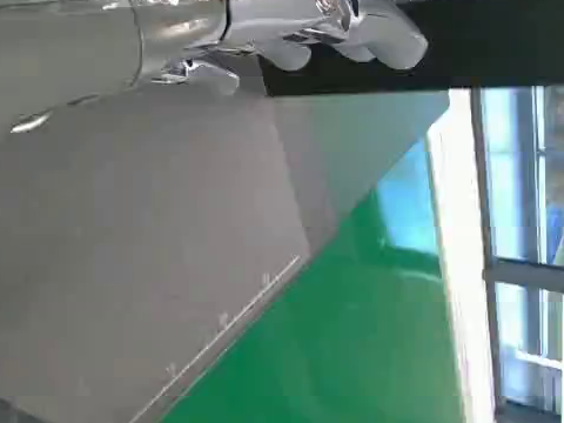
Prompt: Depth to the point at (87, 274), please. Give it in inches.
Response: 10.7 inches.

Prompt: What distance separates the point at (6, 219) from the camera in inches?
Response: 9.2 inches.

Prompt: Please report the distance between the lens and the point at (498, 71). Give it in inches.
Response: 10.1 inches.

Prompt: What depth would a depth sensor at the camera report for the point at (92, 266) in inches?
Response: 10.8 inches.

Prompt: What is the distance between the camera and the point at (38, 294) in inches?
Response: 9.9 inches.

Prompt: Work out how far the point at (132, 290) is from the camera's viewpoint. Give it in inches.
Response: 11.7 inches.

